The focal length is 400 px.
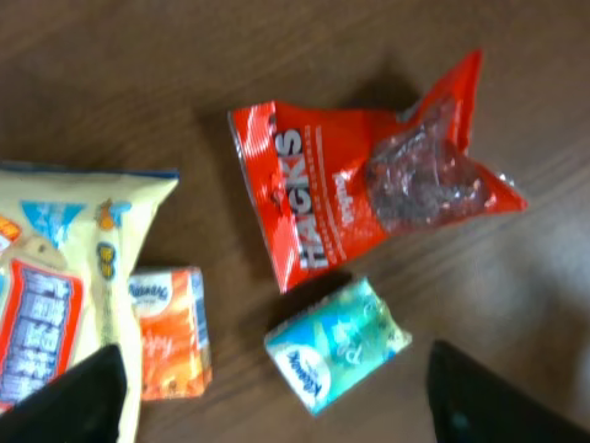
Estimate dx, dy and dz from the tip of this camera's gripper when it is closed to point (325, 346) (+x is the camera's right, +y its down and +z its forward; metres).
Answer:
(0.023, 0.040, 0.143)

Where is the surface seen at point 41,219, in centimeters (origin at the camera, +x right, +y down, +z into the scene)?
(-12.5, -0.1, 19.0)

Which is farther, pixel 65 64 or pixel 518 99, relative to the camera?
pixel 518 99

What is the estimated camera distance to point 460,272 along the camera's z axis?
10.94 inches

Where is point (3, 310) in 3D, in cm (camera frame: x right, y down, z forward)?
(-16.2, 4.9, 21.3)

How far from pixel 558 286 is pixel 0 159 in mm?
387

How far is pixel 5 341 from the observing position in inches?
8.32

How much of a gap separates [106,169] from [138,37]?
0.090 meters

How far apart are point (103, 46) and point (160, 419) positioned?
9.74 inches

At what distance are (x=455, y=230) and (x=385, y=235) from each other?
0.067 meters

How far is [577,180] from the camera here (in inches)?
11.37

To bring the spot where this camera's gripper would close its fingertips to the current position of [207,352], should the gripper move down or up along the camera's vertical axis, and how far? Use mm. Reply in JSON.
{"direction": "down", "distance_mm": 47}

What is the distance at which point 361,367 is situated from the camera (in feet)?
0.779

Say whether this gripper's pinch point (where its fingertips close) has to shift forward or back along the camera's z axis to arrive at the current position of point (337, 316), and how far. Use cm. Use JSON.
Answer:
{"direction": "forward", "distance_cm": 14.4}

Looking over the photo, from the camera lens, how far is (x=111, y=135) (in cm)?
25.7

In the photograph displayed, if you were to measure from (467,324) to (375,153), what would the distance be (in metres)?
0.141

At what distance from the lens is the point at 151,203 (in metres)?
0.205

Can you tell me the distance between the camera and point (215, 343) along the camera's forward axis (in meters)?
0.259

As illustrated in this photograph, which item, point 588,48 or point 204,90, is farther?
point 588,48

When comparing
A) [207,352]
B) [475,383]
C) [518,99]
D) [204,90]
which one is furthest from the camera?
[518,99]

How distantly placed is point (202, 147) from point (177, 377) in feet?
0.472

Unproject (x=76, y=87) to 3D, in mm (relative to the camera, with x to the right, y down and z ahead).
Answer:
(-144, -88, 255)

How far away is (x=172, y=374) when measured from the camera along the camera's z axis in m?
0.228

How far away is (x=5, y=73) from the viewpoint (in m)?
0.251

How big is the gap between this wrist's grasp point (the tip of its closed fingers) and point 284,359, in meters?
0.151

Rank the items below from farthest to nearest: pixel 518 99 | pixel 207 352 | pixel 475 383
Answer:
pixel 518 99
pixel 207 352
pixel 475 383

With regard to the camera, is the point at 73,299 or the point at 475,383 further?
the point at 73,299
